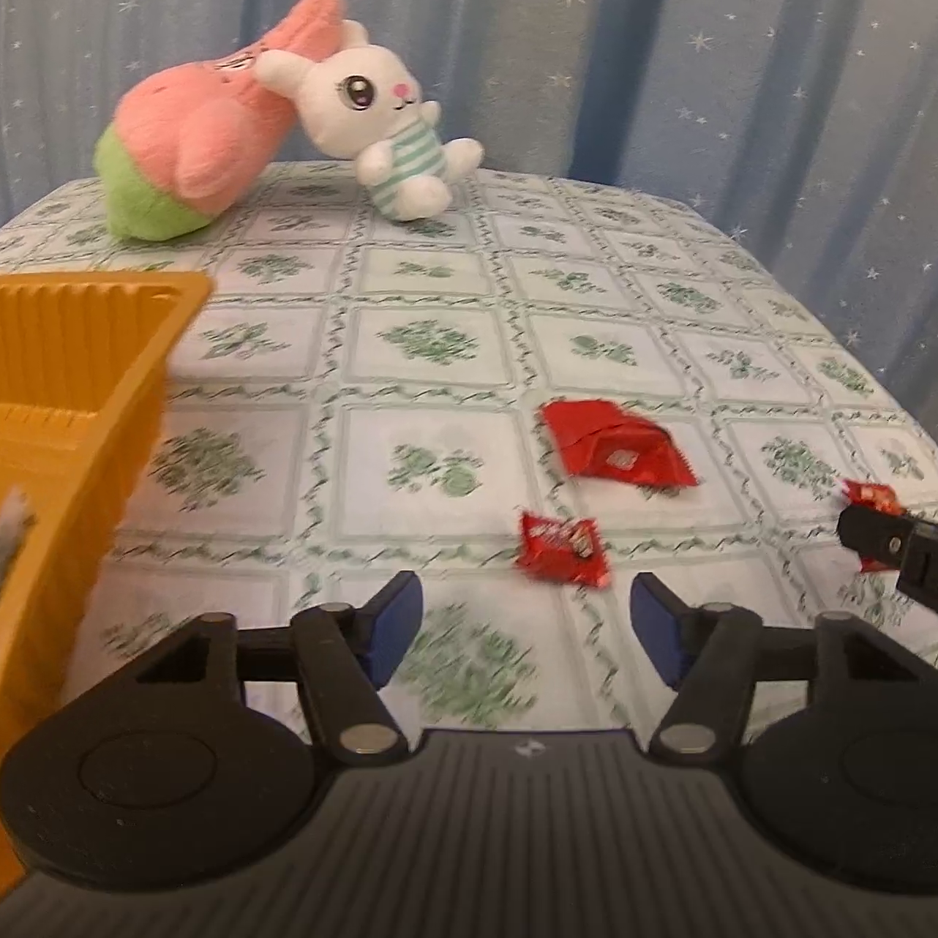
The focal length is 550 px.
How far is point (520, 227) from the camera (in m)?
0.430
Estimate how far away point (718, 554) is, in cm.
22.1
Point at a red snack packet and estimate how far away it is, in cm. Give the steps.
Location: (602, 440)
Endpoints: (614, 478), (624, 410)
Size in pixels = sqrt((624 - 614)**2 + (478 - 410)**2) = 69 px
Physical size ~ 3.0 cm
Depth = focal length * physical size / size in pixels = 550 * 3.0 / 69 = 23.9 cm
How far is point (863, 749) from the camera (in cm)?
5.0
